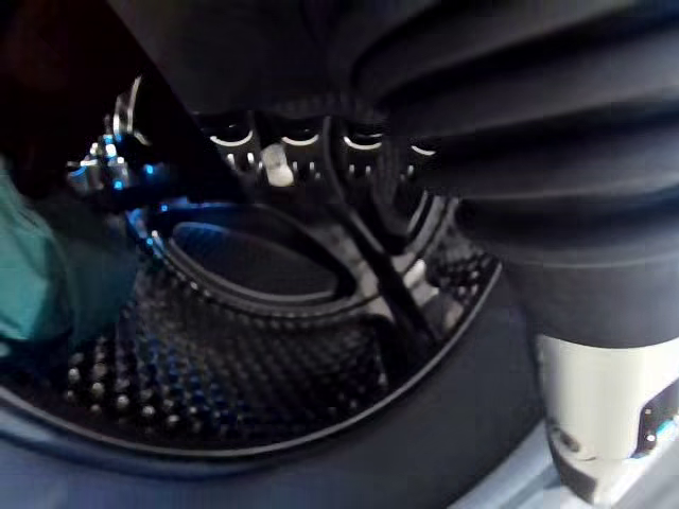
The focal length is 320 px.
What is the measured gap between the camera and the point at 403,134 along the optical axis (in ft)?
0.226

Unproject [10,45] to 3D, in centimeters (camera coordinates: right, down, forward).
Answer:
(-14.0, -9.2, 12.9)

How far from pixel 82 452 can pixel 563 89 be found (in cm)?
23.6

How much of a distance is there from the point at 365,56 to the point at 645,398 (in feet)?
0.347

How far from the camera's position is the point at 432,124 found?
64mm

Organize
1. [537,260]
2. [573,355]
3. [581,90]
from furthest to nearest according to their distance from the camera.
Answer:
[573,355], [537,260], [581,90]

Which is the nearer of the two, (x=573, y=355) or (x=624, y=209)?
(x=624, y=209)

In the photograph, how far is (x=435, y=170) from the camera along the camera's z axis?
68mm

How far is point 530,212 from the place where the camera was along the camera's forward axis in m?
0.063

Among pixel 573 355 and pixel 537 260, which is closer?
pixel 537 260

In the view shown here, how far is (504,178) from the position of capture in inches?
2.28

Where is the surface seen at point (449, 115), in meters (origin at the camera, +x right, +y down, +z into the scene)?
(0.020, -0.028, 0.060)

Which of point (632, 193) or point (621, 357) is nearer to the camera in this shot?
point (632, 193)

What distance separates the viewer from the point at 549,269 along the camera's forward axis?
73mm

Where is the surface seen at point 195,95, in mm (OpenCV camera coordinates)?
(-33, -37, 70)

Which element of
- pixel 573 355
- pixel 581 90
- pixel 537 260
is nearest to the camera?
pixel 581 90

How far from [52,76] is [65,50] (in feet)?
0.045

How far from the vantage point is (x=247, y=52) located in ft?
0.215

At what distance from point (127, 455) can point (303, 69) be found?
0.206 m

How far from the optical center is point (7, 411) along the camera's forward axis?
15.3 cm

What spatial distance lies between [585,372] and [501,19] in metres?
0.092

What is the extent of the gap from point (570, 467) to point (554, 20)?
0.141 m

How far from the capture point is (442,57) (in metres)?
0.053
